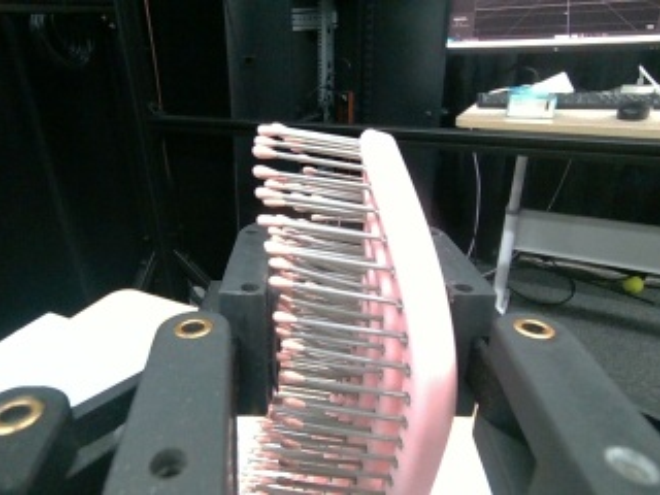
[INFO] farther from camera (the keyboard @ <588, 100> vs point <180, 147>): point <180, 147>
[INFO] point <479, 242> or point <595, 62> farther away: point <479, 242>
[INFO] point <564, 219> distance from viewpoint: 1.4 m
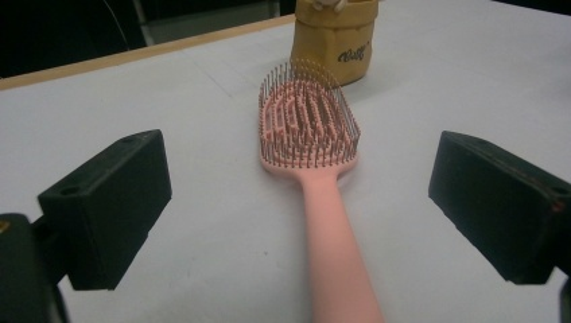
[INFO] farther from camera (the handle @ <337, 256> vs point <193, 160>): point <193, 160>
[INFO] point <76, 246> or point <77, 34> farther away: point <77, 34>
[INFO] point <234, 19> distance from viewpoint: 1.7 m
